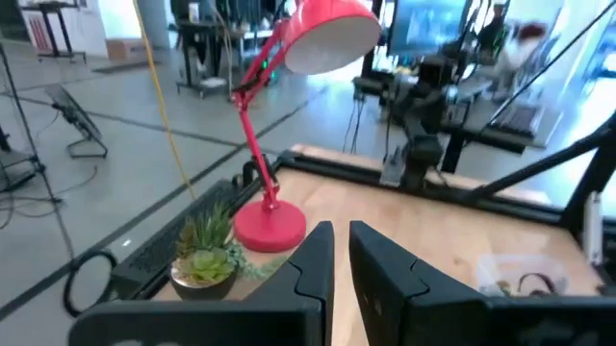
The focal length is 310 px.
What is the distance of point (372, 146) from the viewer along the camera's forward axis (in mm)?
3204

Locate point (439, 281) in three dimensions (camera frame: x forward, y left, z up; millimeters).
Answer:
(64, -26, -22)

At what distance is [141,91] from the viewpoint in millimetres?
4194

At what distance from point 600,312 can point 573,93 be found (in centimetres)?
587.4

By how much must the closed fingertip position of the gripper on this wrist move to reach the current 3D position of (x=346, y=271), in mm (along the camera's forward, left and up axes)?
(454, -56, -153)

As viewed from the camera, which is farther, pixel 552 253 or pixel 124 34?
pixel 124 34

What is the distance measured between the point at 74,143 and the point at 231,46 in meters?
2.730

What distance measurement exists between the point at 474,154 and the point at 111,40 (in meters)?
5.599

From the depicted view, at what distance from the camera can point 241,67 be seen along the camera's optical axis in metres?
4.800

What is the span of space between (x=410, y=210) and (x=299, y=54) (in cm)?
50.7

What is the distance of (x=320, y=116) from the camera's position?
4007 mm

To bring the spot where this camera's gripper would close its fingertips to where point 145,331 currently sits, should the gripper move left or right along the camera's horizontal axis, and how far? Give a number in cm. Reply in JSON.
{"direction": "left", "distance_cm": 2.9}

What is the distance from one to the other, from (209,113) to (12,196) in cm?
204.3

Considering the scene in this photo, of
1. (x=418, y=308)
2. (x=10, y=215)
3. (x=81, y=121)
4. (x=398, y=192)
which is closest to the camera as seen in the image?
(x=418, y=308)

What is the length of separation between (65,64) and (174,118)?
128.95 inches

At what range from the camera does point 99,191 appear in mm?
2119

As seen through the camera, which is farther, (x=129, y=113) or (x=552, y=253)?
(x=129, y=113)

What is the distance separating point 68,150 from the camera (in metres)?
2.594

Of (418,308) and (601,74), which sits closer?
(418,308)

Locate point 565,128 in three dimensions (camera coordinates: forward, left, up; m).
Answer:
(3.308, -2.736, 0.516)

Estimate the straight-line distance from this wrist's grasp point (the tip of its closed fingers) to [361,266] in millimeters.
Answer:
22

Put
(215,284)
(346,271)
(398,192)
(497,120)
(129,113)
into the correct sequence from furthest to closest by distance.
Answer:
(129,113)
(497,120)
(398,192)
(346,271)
(215,284)

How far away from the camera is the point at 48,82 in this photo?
166.82 inches

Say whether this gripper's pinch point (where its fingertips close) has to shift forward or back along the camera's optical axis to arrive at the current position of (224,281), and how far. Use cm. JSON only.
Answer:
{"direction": "forward", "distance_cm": 34.0}

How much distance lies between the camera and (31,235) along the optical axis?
66.74 inches

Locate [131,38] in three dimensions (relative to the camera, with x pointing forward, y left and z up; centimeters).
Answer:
(517.8, 300.6, 230.8)

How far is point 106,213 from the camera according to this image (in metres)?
1.921
